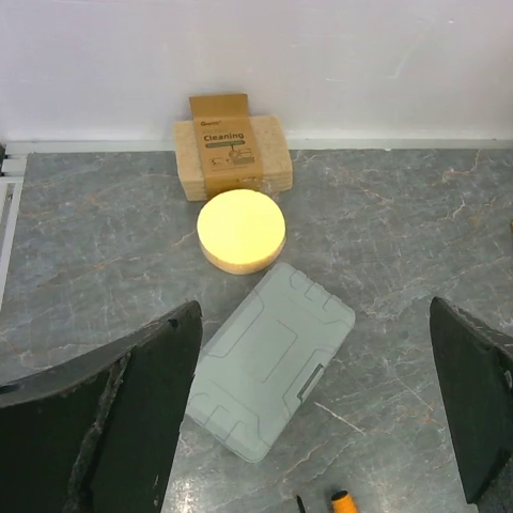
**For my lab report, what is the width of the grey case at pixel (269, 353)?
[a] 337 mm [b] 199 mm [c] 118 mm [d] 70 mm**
c

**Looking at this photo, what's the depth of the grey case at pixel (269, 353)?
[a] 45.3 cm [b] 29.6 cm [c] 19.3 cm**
a

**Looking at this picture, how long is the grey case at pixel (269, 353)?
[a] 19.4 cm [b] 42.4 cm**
a

